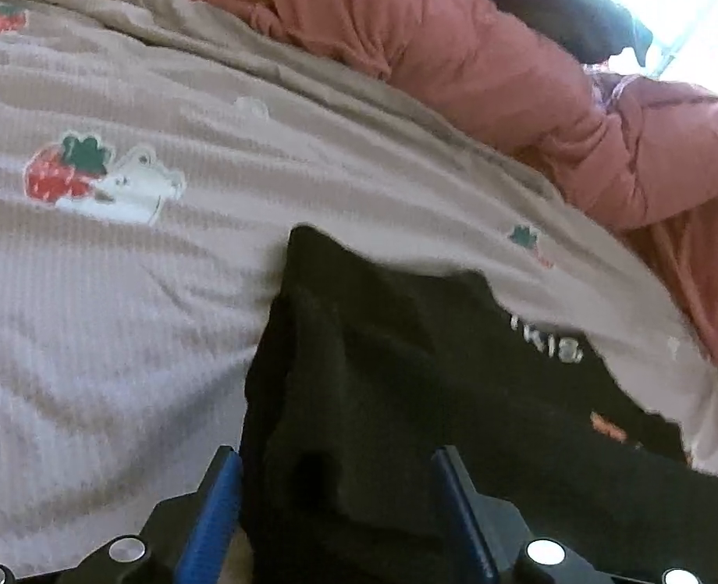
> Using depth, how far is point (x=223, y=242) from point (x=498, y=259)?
26.3 centimeters
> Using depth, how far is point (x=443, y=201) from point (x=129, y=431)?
36.8 centimeters
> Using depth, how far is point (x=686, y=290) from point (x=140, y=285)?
75.3 centimeters
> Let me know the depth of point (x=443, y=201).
45.4 centimeters
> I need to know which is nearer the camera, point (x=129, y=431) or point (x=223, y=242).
point (x=129, y=431)
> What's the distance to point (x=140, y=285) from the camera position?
21.0 centimeters
